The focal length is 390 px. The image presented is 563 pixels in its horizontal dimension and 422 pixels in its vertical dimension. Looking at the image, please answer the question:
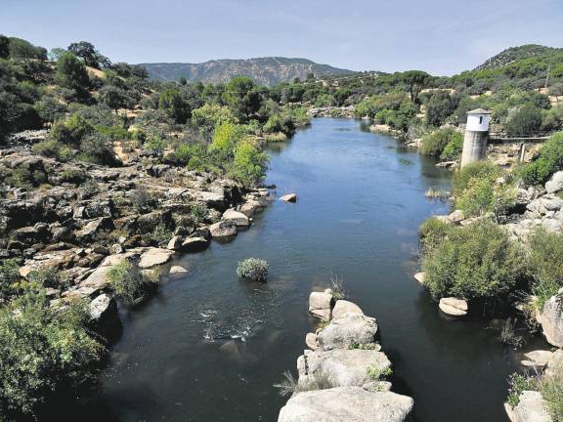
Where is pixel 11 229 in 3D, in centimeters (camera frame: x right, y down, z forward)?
(-1859, 125, 2871)

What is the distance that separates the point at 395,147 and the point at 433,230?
49983 mm

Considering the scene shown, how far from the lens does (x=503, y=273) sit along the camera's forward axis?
19.5 metres

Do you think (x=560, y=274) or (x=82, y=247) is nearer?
(x=560, y=274)

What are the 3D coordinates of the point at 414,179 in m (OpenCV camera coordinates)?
(18.11, -4.30, 51.17)

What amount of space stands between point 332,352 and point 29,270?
19518mm

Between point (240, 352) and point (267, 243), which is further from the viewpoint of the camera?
point (267, 243)

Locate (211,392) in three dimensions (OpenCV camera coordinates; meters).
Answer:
(-2.86, 7.55, 16.50)

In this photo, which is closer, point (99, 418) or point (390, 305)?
point (99, 418)

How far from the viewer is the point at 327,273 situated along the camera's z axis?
2640 cm

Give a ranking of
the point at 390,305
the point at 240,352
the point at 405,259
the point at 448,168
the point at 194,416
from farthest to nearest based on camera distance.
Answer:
1. the point at 448,168
2. the point at 405,259
3. the point at 390,305
4. the point at 240,352
5. the point at 194,416

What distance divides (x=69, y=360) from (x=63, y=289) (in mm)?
10412

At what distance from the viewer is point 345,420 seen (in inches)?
450

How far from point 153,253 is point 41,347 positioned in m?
14.9

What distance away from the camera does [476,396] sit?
15594 millimetres

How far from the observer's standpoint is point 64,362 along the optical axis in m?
14.9

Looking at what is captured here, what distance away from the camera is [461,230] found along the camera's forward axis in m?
22.6

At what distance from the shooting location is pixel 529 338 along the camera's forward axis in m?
18.7

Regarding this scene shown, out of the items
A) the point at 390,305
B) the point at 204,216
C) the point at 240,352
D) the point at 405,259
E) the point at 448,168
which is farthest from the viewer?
the point at 448,168

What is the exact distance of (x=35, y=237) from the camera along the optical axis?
2858cm

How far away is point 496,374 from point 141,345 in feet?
55.0

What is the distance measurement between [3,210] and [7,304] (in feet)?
35.6

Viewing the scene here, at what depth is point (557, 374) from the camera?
13.3 m
